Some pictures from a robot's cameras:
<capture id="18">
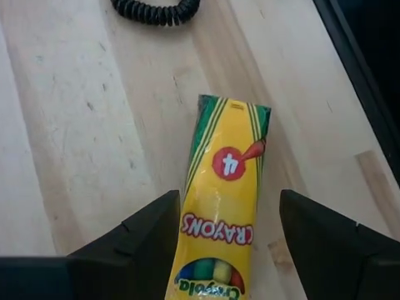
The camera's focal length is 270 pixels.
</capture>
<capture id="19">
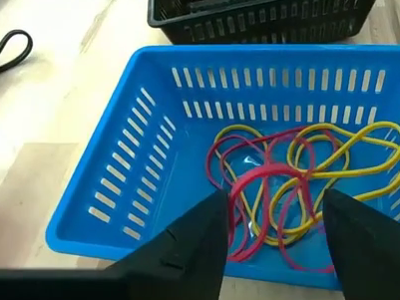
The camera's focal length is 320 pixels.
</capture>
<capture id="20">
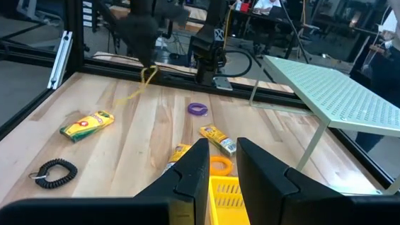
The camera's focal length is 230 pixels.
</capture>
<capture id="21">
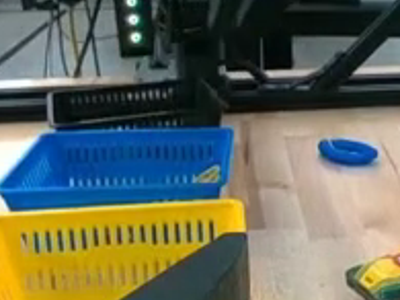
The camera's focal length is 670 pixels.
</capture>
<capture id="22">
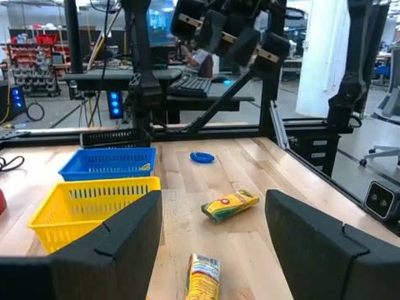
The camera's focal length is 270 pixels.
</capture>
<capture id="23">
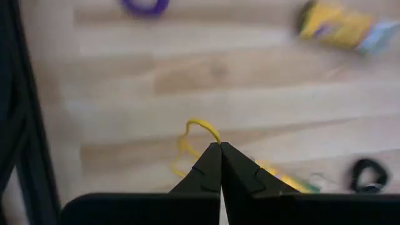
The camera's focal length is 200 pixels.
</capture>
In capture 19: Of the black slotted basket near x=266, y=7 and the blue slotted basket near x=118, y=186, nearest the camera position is the blue slotted basket.
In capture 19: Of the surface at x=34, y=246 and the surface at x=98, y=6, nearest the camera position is the surface at x=34, y=246.
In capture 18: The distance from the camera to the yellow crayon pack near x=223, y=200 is 112 mm.
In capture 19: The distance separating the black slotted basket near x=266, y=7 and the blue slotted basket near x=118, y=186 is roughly 137 mm.
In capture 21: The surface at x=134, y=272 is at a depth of 423 mm.
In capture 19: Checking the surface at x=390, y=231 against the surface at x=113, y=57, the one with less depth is the surface at x=390, y=231.
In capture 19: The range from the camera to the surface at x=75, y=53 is 299 mm.
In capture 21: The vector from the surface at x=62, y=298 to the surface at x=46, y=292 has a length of 10 mm.
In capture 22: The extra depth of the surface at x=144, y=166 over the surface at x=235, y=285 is 231 mm.
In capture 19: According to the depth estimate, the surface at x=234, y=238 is 166 mm from the camera.
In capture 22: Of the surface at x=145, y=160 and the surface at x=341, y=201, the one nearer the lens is the surface at x=341, y=201.
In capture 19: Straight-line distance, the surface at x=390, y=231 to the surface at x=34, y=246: 195 mm.
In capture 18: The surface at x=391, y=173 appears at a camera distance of 166 mm.
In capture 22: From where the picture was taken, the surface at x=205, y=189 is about 499 mm away.
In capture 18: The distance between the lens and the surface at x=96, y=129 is 129 mm.
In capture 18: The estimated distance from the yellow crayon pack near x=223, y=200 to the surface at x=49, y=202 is 74 mm.
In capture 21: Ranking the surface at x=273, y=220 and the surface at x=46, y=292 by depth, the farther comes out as the surface at x=273, y=220.
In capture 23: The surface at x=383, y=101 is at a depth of 239 mm.
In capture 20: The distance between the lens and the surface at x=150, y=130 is 479 mm.
